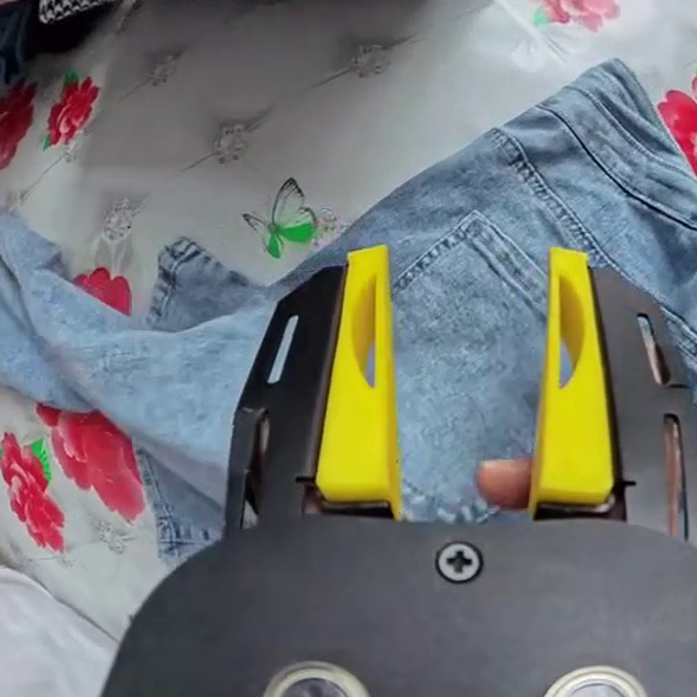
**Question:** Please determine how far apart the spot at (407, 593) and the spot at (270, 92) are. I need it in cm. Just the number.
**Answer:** 30.6

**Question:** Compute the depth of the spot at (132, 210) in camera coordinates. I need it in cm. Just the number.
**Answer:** 29.0

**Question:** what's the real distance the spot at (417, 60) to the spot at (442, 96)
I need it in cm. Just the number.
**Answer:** 3.6

